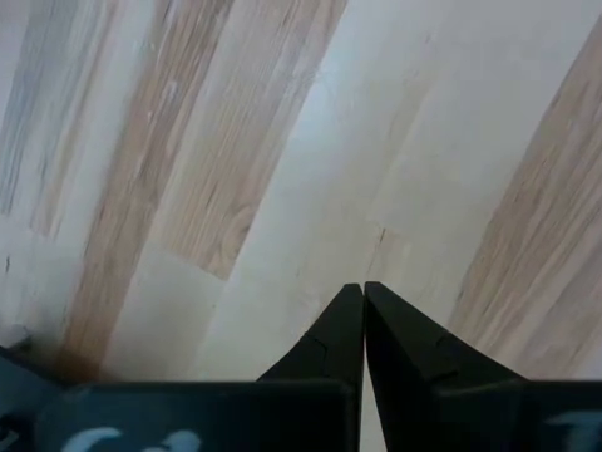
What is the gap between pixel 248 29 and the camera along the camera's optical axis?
17.0 centimetres

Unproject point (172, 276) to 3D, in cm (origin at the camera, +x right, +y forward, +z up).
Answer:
(-6.1, 19.7, -2.4)

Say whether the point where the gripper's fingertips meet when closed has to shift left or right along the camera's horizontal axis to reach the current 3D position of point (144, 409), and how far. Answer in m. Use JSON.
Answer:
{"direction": "left", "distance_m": 0.030}

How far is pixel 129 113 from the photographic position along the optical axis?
18.8 cm

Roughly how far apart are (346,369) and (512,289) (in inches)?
5.17

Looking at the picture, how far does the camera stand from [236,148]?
0.588 feet

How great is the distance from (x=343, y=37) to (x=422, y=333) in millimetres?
130

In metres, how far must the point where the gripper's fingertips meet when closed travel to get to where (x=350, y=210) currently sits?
0.070

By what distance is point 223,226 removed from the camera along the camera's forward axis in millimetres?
187

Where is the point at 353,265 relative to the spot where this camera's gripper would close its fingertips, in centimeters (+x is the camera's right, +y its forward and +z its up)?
(0.7, 6.8, 0.3)

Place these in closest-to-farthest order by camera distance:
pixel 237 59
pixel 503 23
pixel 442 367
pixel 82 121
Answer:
pixel 442 367, pixel 503 23, pixel 237 59, pixel 82 121

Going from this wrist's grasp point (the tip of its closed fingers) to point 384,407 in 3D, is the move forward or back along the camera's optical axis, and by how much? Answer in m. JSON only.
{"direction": "back", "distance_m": 0.027}

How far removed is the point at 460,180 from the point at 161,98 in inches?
5.26

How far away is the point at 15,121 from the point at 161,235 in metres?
0.090

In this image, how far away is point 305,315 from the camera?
186 mm

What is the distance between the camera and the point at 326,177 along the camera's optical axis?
0.173m

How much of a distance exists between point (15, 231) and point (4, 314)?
1.86 inches

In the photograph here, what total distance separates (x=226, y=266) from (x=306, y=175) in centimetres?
5.7

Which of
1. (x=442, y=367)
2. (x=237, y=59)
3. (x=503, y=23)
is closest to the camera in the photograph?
(x=442, y=367)

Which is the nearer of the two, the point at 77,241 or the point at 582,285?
the point at 582,285

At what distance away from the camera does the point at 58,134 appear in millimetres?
197

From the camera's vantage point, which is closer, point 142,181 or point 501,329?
point 501,329

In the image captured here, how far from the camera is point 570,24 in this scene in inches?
5.66

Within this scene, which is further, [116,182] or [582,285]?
[116,182]

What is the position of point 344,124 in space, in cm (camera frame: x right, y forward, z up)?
(1.8, 16.8, 4.2)

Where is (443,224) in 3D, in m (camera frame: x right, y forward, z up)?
(0.059, 0.165, 0.001)

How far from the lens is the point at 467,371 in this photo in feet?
0.194
